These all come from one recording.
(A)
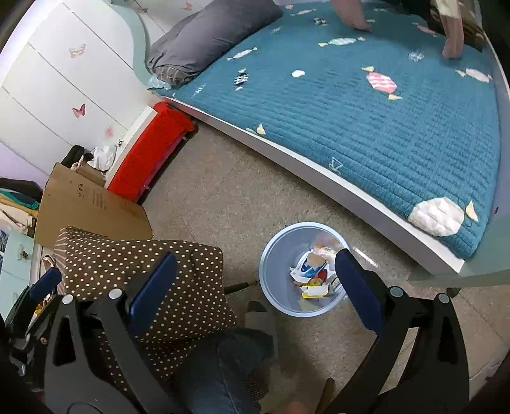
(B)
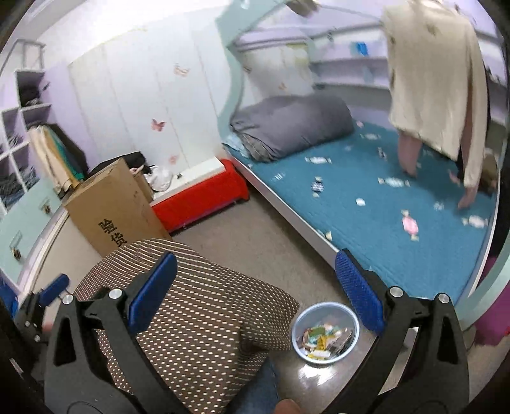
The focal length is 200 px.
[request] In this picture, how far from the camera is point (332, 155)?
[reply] 119.7 cm
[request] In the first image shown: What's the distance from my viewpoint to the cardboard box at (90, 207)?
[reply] 83.9 cm
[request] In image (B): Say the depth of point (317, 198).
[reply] 89.6 cm
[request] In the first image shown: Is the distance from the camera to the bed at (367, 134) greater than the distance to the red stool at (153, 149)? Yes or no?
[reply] no
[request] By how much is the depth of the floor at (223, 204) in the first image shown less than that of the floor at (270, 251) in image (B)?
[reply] 23.3 cm
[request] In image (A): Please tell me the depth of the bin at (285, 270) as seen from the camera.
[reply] 63.9 cm
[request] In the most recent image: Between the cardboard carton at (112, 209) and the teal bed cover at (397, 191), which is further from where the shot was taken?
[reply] the cardboard carton
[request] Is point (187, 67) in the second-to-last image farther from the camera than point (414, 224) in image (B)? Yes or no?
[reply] yes
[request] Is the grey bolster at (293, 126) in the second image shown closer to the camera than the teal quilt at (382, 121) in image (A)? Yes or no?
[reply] no
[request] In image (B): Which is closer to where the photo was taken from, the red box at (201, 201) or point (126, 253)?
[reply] point (126, 253)
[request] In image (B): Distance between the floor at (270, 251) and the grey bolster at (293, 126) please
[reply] 85.7 cm
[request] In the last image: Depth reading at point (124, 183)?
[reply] 102.9 cm
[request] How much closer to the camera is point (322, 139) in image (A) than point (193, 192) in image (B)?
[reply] 112.5 cm
